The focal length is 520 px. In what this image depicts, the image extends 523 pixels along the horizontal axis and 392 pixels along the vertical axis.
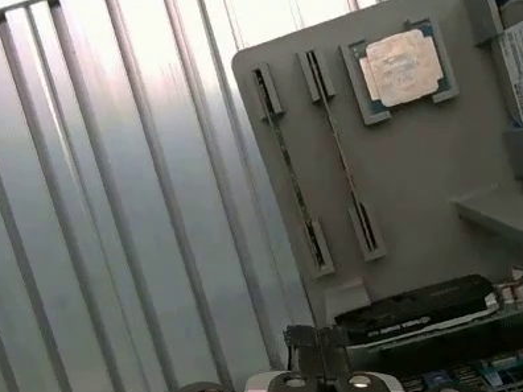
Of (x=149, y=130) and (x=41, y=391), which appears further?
(x=41, y=391)

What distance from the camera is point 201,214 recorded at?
37.7 centimetres

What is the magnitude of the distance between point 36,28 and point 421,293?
1.051 feet

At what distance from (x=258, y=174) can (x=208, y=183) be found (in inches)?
1.44

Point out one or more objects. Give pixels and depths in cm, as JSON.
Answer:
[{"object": "tray", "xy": [436, 167], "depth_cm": 34.9}, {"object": "CPU", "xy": [400, 72], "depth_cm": 33.1}]

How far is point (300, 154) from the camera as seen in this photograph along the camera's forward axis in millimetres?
355

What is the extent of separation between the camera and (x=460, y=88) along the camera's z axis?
1.119ft

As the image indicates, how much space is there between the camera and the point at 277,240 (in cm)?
37.3

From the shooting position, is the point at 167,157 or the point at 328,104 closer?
the point at 328,104

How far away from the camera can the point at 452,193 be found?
0.350 m

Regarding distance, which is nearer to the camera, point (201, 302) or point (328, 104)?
point (328, 104)

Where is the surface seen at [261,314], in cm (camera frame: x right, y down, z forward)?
(0.0, 8.7, 38.1)

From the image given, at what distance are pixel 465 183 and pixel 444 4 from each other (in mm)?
122

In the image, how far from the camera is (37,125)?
0.382m

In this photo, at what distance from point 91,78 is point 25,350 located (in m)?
0.209

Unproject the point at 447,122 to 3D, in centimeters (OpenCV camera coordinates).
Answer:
(12.6, -5.0, 34.4)

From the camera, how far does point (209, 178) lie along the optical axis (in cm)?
37.3

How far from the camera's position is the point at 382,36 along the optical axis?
341mm
